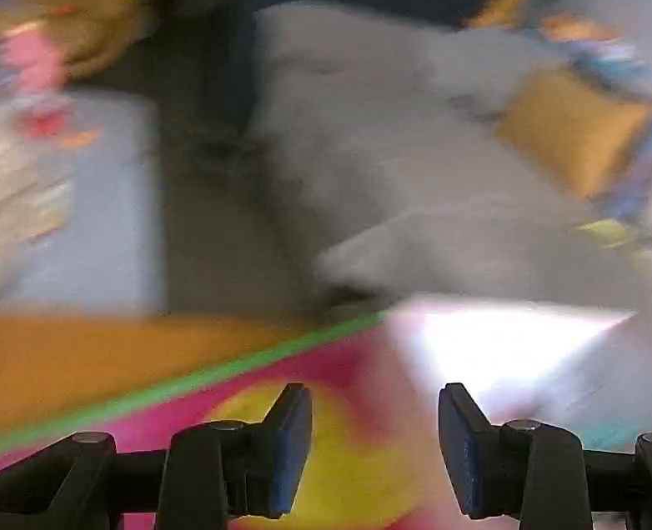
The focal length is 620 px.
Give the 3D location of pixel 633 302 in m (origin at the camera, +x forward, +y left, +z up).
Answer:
(0.832, -0.447, -0.058)

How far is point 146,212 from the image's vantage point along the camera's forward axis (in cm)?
87.3

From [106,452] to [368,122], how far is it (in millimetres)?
1443

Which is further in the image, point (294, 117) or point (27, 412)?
point (294, 117)

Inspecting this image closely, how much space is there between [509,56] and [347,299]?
109.4 cm

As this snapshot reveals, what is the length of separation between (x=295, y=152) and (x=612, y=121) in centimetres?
79.2

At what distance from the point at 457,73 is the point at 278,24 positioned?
2.046ft

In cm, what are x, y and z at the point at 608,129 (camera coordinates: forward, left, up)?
(124.1, -61.4, 29.6)

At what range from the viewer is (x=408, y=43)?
79.59 inches

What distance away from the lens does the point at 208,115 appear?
7.045ft

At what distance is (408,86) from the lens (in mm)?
1985

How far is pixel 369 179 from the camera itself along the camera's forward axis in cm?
116.9

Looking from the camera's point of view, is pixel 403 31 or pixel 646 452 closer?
pixel 646 452

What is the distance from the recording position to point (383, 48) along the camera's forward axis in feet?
6.58

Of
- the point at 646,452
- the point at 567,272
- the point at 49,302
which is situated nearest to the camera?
the point at 646,452

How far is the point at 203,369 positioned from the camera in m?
0.40

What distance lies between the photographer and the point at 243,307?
1.43 meters
